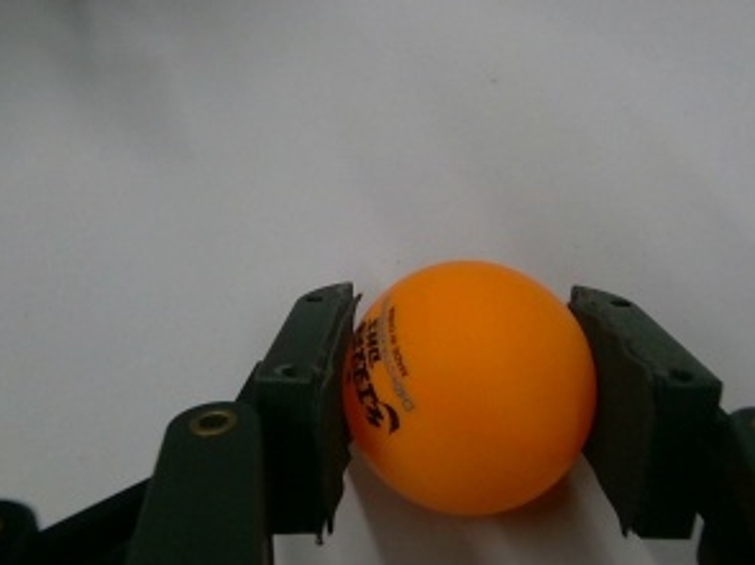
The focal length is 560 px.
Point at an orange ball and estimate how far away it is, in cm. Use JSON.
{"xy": [469, 374], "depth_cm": 6.3}
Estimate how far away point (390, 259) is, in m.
0.127
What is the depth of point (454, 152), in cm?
14.1
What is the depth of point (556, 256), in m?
0.125
